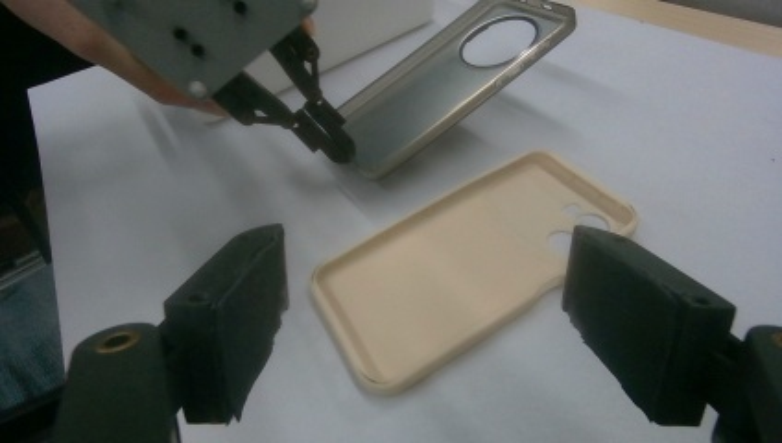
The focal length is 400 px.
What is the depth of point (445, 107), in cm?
25.8
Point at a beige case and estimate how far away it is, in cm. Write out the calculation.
Position in the image: (462, 268)
Opposite edges: (335, 344), (595, 185)
Apparent size = sqrt((595 - 335)**2 + (344 - 185)**2) = 305 px
Physical size ~ 17.1 cm
Depth = focal length * physical size / apparent size = 400 * 17.1 / 305 = 22.4 cm
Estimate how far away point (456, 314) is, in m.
0.199
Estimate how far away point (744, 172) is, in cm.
23.1
